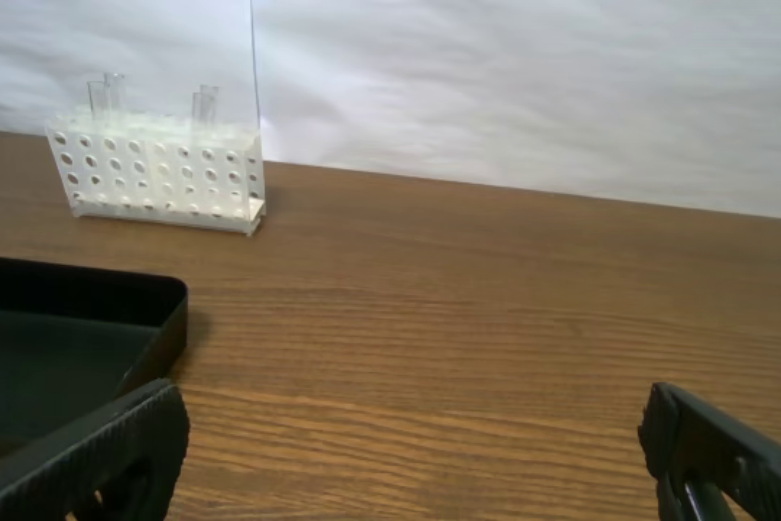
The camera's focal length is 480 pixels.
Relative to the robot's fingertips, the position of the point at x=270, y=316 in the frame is higher.
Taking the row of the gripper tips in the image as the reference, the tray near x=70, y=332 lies above it.
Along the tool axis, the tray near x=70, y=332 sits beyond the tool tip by 19.5 cm.
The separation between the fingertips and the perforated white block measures 44.4 cm.
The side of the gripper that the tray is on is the left.
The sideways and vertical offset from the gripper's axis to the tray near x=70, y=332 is 24.9 cm left and 12.8 cm down.
